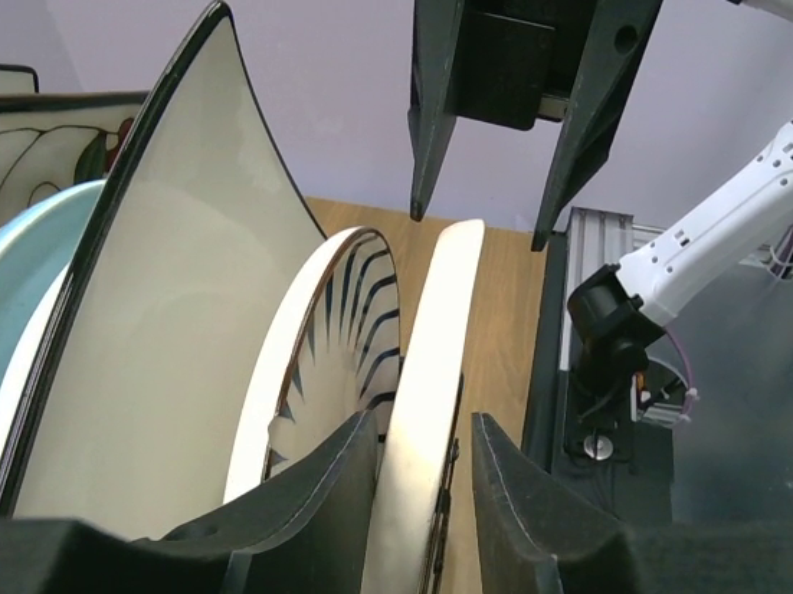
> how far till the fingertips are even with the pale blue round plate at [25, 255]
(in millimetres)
51 millimetres
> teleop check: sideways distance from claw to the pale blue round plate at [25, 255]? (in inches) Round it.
5 inches to the left
